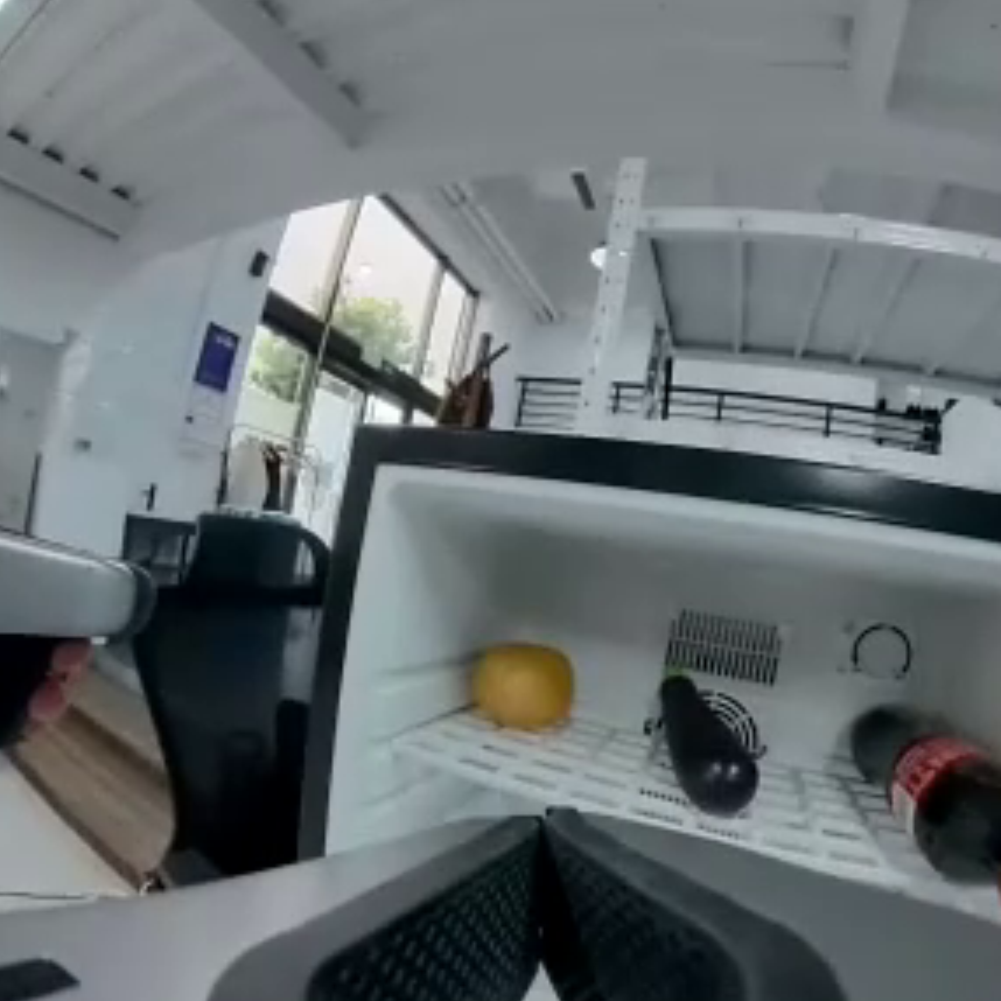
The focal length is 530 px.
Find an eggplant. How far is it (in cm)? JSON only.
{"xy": [705, 740], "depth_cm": 27.7}
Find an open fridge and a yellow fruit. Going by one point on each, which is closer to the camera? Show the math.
Open fridge: at (754, 495), depth ≈ 20.7 cm
Yellow fruit: at (526, 680), depth ≈ 33.9 cm
Compare the depths: 20.7 < 33.9
Closer: open fridge
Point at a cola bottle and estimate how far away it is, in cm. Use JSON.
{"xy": [960, 806], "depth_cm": 18.8}
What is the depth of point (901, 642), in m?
0.352
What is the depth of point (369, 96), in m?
1.642
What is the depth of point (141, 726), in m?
2.129
